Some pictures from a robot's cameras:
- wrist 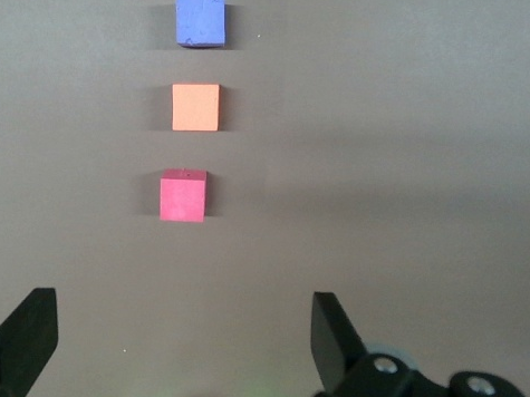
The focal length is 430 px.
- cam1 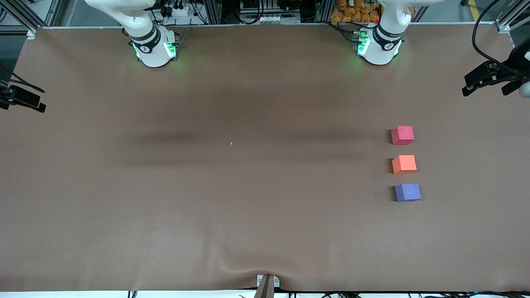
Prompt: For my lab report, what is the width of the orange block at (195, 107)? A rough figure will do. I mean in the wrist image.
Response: about 61 millimetres

